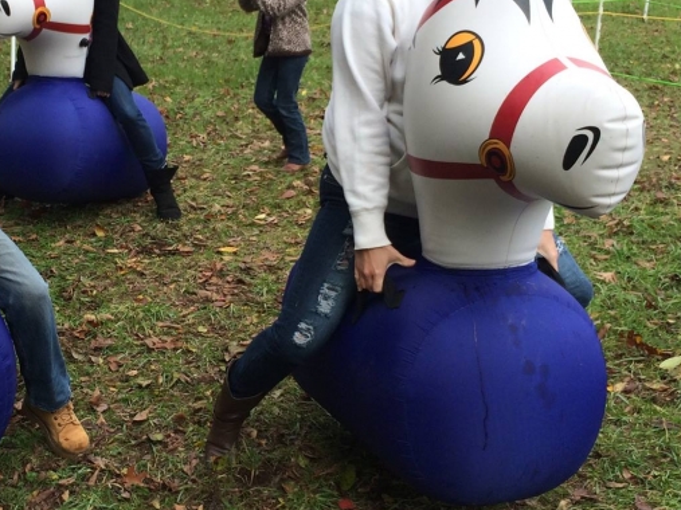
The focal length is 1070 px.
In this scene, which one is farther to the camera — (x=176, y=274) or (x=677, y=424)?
(x=176, y=274)

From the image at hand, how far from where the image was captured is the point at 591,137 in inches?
121

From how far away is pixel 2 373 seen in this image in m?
3.85

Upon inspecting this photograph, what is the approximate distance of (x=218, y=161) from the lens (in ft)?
28.8

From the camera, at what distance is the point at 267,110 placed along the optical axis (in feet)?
27.9

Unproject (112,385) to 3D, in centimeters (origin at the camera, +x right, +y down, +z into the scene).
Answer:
(-112, 64, 516)

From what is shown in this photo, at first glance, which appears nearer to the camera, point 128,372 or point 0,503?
point 0,503

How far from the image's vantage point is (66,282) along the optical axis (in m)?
6.31

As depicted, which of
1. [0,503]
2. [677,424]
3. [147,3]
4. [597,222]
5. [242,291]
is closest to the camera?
[0,503]

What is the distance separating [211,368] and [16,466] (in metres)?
1.23

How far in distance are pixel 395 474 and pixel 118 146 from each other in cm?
360

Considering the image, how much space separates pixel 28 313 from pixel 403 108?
5.49 ft

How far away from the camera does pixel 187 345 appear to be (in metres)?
5.58

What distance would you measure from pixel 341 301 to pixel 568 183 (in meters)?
1.04

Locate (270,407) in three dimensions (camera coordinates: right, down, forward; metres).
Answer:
(-0.33, 0.71, 4.99)

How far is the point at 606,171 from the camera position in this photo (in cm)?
313

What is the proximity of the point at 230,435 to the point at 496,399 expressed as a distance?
1357 mm

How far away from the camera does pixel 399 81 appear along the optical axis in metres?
3.66

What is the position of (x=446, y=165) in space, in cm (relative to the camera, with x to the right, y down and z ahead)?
(33, -28, 344)

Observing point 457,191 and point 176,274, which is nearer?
point 457,191

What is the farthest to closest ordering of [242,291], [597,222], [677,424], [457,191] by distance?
1. [597,222]
2. [242,291]
3. [677,424]
4. [457,191]

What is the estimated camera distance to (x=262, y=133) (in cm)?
966

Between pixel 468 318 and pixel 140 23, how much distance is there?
11.3 metres
